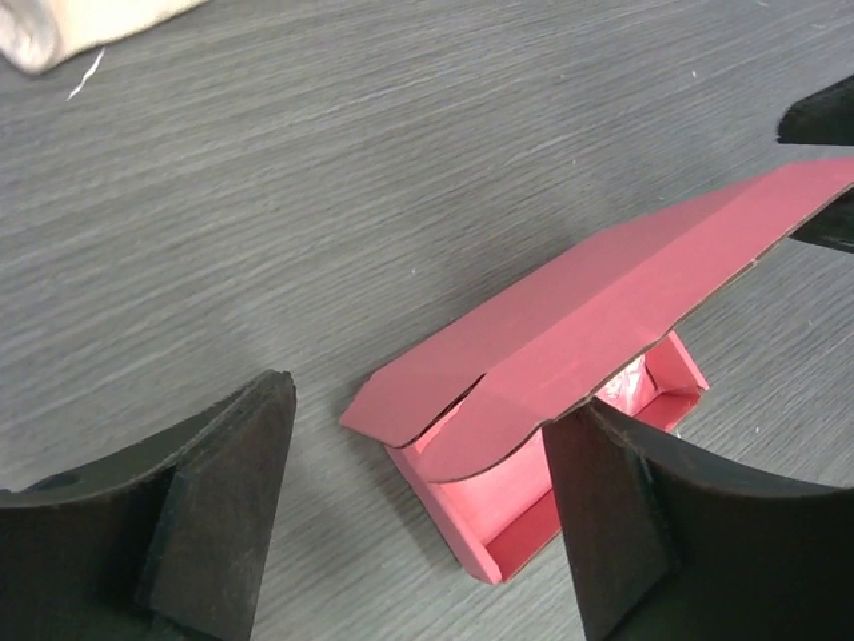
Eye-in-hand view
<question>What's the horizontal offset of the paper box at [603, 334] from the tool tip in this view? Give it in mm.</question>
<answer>40 millimetres right</answer>
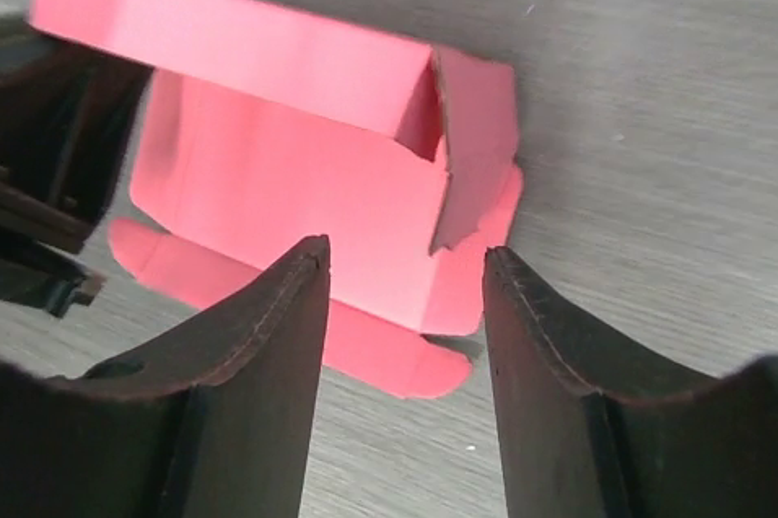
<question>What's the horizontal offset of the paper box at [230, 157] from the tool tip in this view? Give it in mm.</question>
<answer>72 millimetres left</answer>
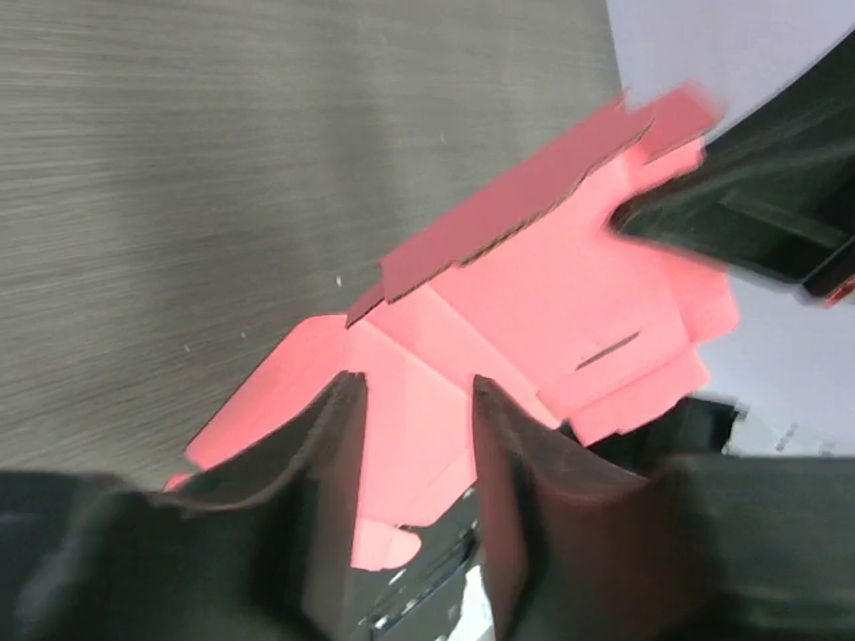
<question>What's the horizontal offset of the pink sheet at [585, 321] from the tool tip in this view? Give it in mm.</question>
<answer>70 millimetres right</answer>
